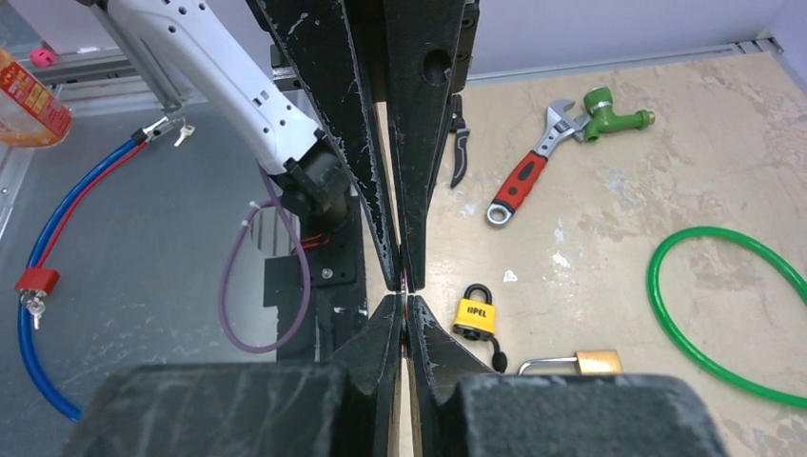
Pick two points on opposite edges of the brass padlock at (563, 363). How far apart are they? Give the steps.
True size ≈ 10.6 cm
Edges: (520, 365), (619, 361)
Size in the image = √((619 − 520)² + (365 − 361)²) = 99 px
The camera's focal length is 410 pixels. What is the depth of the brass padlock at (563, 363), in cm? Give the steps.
Distance = focal length × true size / size in the image = 410 × 10.6 / 99 = 43.9 cm
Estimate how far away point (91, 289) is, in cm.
52.6
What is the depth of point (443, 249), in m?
0.539
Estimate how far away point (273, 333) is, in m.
0.489
